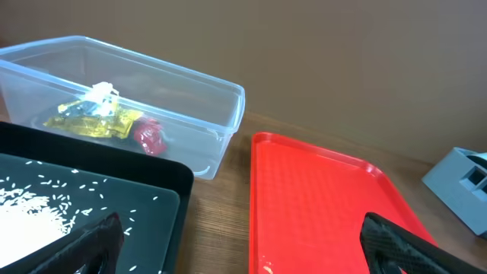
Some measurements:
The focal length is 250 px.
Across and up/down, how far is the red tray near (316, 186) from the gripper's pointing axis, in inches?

right 5.0 inches / down 7.7 inches

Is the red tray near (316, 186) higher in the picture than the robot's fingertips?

yes

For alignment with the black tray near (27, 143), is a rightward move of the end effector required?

no

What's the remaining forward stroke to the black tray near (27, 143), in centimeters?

18.5 centimeters

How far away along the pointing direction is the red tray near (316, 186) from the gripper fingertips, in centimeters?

28.2 centimeters

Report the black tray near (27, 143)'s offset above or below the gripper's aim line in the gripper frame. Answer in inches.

down 2.4 inches

